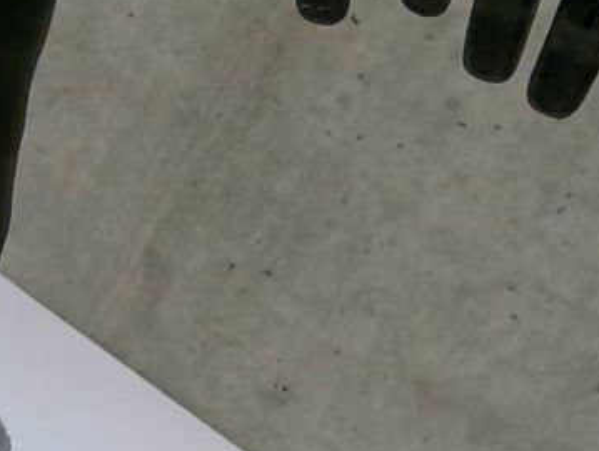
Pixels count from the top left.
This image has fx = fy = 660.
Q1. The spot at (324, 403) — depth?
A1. 651 mm

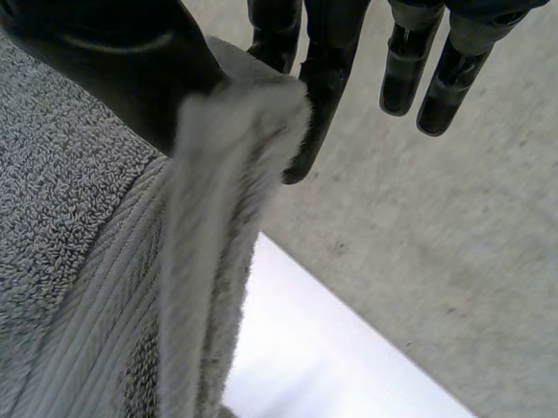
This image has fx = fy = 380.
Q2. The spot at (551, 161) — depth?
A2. 521 mm

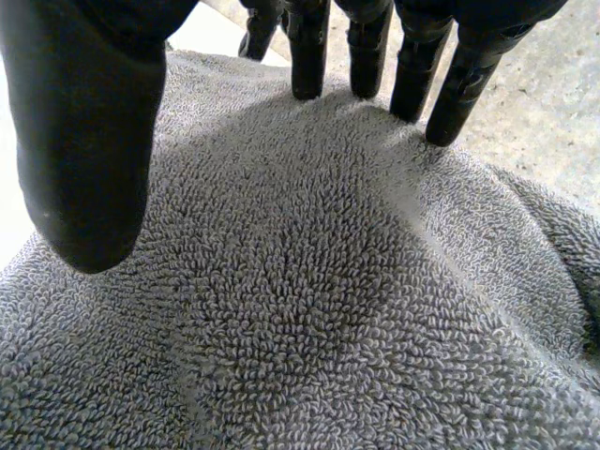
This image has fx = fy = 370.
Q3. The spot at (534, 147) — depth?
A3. 567 mm

